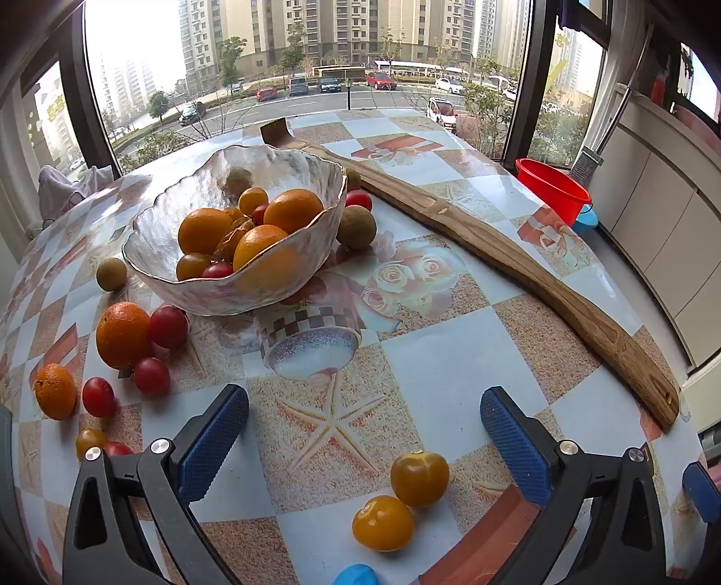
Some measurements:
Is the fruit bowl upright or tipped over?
Upright, with fruit inside
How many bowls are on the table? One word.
One
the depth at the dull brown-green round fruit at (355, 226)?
6.1 in.
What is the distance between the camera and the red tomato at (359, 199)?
6.8 in.
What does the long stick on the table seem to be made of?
It seems to be made of wood.
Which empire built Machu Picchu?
The Inca Empire
